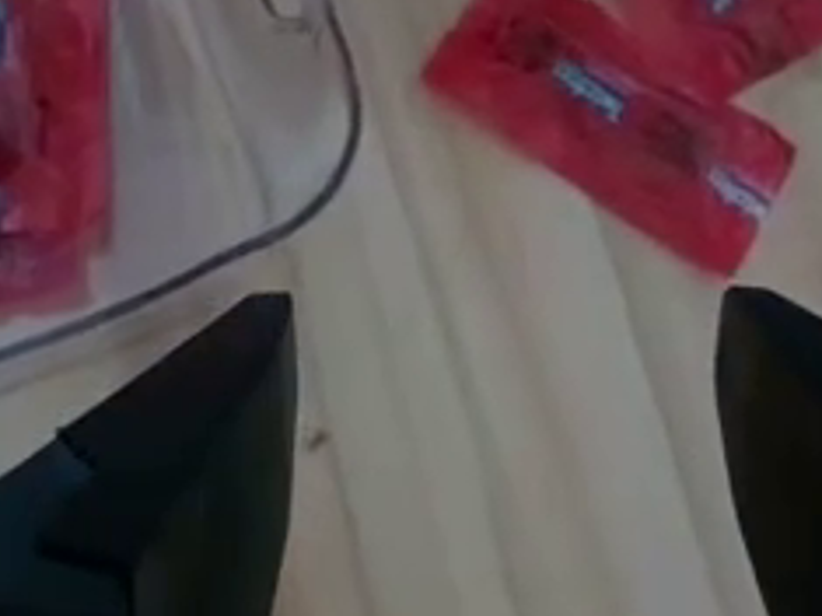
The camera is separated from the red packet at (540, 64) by 35.2 centimeters.
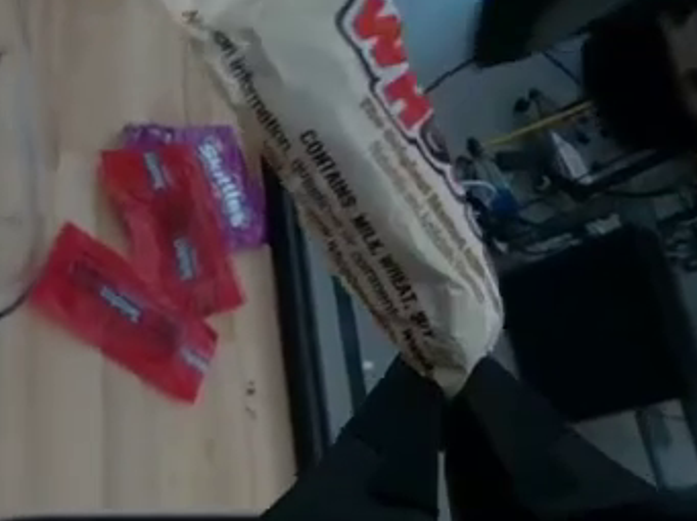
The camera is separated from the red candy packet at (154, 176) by 40.3 centimeters.
